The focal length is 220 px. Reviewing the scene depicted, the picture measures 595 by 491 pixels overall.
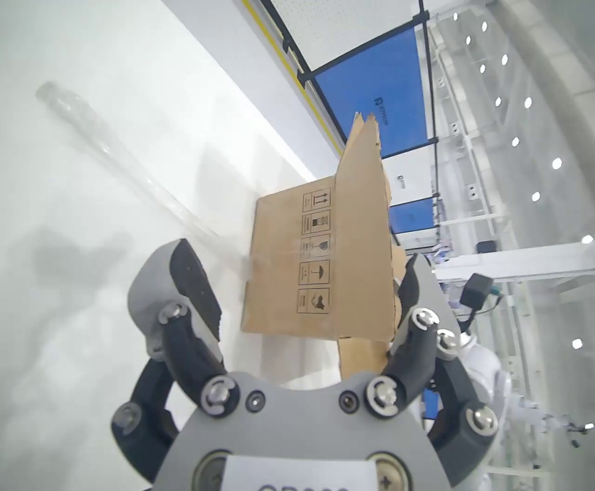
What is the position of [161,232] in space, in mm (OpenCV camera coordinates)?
(-172, -15, 263)

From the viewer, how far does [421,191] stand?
3729 millimetres

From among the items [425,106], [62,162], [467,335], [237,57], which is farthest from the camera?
[425,106]

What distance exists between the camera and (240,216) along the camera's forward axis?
38.4 centimetres

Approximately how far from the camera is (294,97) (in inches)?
78.31

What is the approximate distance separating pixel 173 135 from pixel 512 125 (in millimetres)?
8924

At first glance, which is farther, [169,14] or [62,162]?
[169,14]

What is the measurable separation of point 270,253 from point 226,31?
1.689 meters

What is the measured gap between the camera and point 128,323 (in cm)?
22.0

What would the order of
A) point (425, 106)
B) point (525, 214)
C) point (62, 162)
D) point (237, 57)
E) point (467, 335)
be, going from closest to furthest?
point (62, 162) → point (467, 335) → point (237, 57) → point (425, 106) → point (525, 214)

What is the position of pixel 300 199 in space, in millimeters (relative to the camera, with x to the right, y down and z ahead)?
(-5, -77, 370)

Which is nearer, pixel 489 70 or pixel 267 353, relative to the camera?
pixel 267 353

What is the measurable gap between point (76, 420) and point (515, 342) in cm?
872.5

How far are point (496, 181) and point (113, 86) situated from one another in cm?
825.7

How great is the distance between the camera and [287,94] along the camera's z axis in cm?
188.1

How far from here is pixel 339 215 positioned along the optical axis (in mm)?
303

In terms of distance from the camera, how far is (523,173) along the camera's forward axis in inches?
227.50

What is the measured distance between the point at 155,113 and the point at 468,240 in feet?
24.462

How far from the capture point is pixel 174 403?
0.237m

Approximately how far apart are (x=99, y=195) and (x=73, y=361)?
0.155m

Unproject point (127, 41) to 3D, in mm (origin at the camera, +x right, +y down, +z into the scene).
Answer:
(-215, -247, 245)

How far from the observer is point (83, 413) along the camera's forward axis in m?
0.177
